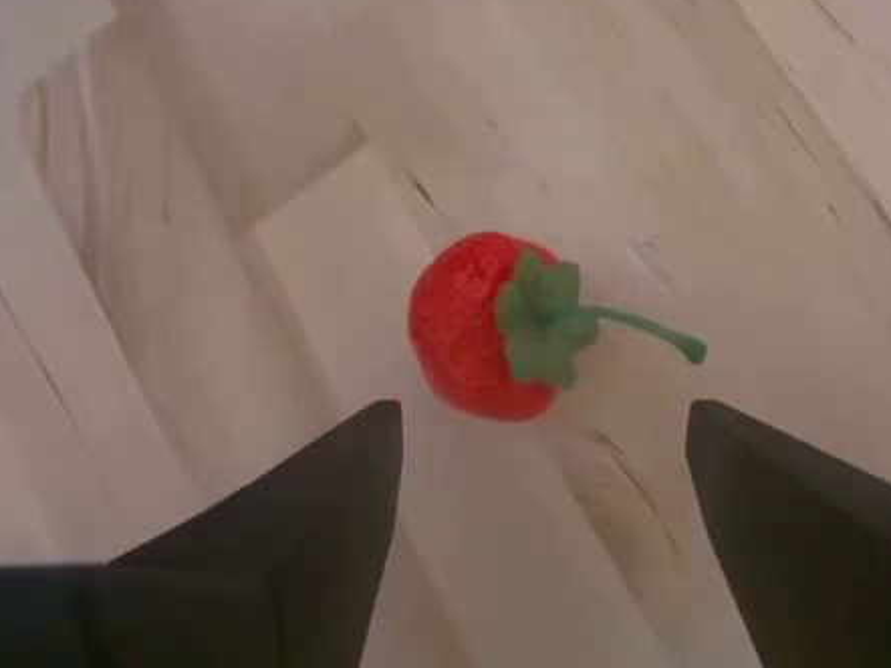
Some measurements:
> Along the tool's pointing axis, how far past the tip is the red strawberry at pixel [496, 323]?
Something like 0.017 m.
